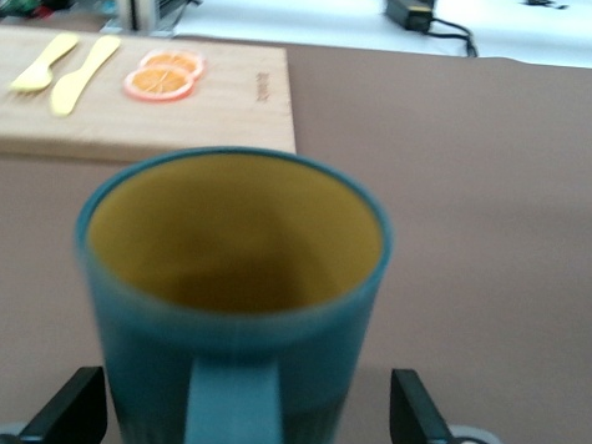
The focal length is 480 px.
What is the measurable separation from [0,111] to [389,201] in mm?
281

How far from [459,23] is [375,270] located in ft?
2.604

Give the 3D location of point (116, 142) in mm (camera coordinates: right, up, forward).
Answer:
(-121, 53, 320)

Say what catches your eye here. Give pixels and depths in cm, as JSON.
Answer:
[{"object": "cup", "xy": [233, 319], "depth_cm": 9.5}]

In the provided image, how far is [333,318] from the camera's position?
0.111 m

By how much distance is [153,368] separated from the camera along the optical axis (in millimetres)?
104

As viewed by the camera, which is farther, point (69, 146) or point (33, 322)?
point (69, 146)

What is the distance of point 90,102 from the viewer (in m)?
0.359

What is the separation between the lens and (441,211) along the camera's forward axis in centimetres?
31.8

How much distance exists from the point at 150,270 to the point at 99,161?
20.7 cm

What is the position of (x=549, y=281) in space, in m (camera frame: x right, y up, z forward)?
(0.140, -0.033, 0.272)

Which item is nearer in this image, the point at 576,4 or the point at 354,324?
the point at 354,324

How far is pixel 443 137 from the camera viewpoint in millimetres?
413

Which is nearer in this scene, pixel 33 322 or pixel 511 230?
pixel 33 322

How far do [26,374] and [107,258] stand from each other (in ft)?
0.325

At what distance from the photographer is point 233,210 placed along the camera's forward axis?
152 mm

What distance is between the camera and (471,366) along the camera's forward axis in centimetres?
21.8

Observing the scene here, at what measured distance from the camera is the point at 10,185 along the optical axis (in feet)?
0.956
